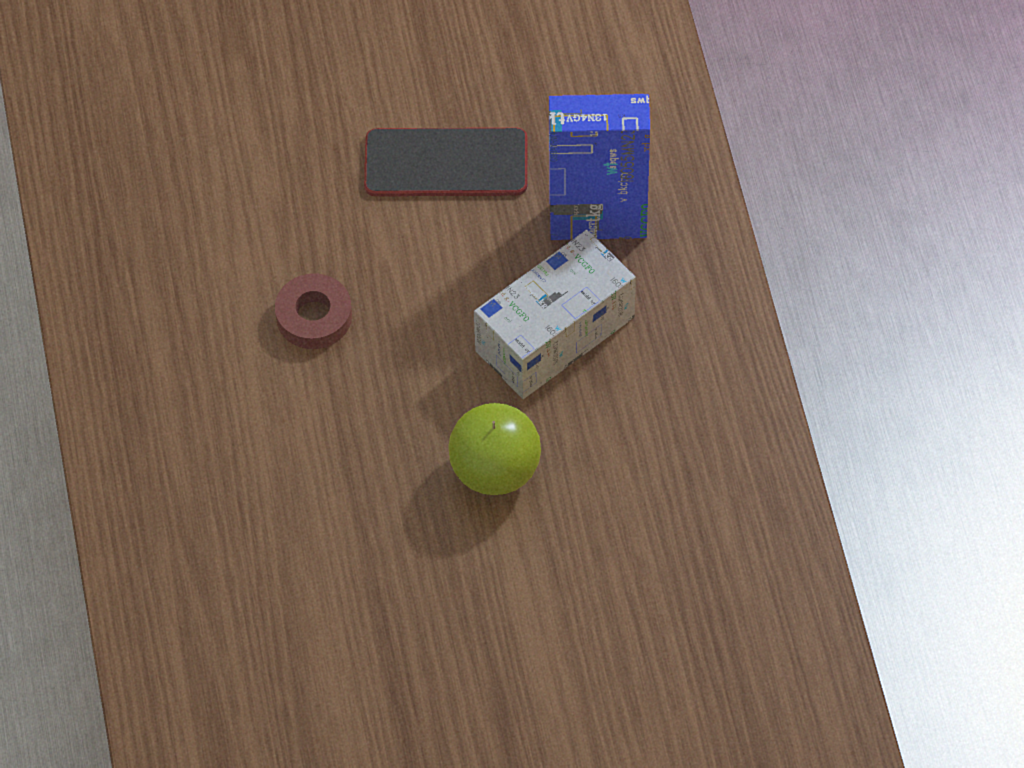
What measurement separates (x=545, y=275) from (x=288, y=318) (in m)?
0.240

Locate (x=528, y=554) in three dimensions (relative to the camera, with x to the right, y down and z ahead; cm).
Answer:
(1.5, 15.0, 325.3)

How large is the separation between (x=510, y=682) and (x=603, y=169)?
476 mm

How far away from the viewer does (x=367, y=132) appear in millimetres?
3476

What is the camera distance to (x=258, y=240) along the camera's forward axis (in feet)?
11.235

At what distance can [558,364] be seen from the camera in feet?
10.934

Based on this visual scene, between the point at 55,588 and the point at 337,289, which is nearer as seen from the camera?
the point at 337,289

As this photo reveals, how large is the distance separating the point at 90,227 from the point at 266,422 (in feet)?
0.889

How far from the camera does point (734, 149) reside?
436.9cm

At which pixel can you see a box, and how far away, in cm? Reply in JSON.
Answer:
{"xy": [599, 165], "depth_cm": 331.5}

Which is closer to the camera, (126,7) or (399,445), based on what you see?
(399,445)

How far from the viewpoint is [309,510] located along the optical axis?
129.09 inches

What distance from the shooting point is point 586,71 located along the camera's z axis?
3.517 meters

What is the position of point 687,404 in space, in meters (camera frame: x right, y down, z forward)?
(0.158, 0.018, 3.329)

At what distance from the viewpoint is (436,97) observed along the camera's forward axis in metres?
3.504

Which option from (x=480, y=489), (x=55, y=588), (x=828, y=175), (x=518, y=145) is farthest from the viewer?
(x=828, y=175)

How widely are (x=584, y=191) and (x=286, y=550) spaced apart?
1.397ft

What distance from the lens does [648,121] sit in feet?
10.733
